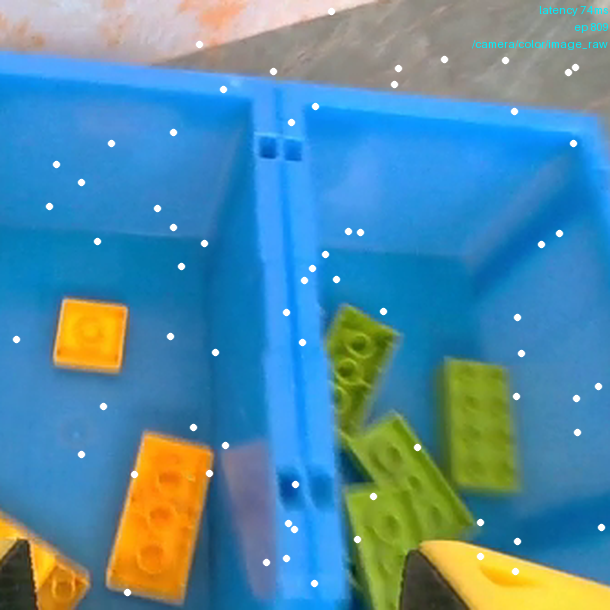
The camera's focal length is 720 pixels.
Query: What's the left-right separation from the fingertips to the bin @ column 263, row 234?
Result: Right by 1.7 cm
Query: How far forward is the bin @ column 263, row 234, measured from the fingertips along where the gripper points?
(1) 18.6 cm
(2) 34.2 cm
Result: (1) 18.6 cm
